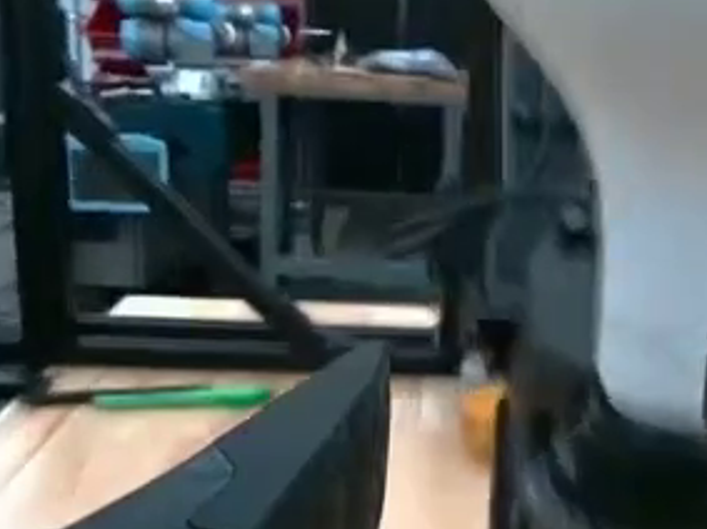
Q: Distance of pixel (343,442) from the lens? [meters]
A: 0.079 meters.
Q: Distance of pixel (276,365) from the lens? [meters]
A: 0.707 meters.
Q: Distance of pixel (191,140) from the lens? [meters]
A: 2.433 meters.
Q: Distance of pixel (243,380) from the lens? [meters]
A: 0.691 meters.
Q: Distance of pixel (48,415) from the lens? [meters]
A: 0.636 meters.
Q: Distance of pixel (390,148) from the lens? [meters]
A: 3.012 meters.
